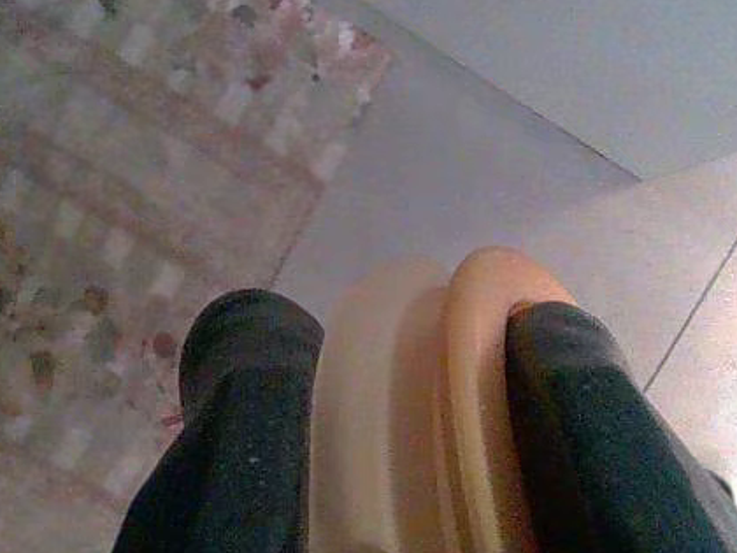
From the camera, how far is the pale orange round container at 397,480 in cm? 6.4cm
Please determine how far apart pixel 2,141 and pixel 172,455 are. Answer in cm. 68.5cm
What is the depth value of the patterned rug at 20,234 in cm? 65.5cm
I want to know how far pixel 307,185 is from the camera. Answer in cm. 66.8cm
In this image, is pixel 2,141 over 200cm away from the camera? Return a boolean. false
